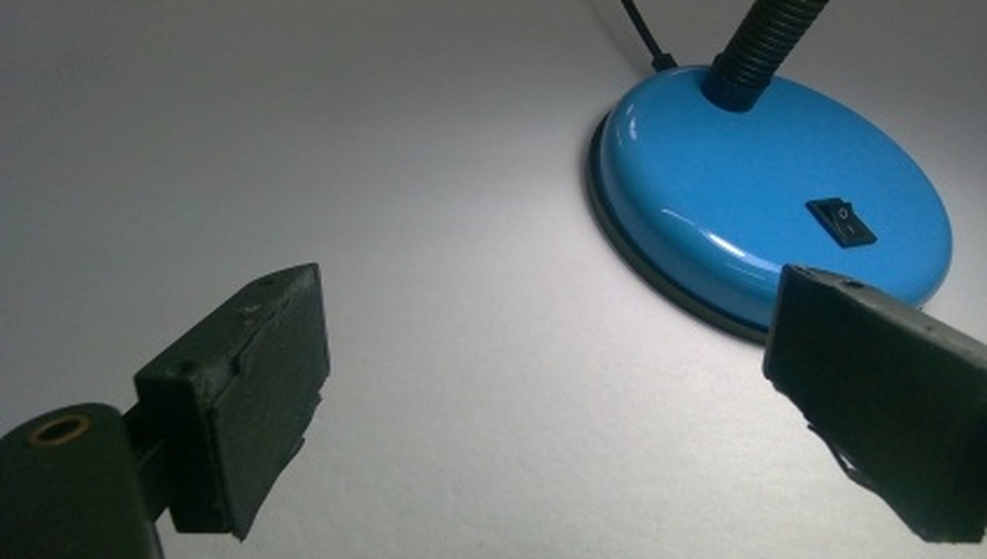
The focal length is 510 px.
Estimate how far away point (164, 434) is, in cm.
5.9
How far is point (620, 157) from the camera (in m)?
0.187
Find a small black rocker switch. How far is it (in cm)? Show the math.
Pixel: (841, 220)
Edge pixels: (824, 200), (863, 246)
Size in pixels = sqrt((863 - 824)**2 + (246 - 200)**2) = 60 px
Physical size ~ 2.0 cm
Depth = focal length * physical size / size in pixels = 510 * 2.0 / 60 = 17.0 cm
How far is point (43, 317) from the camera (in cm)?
14.1
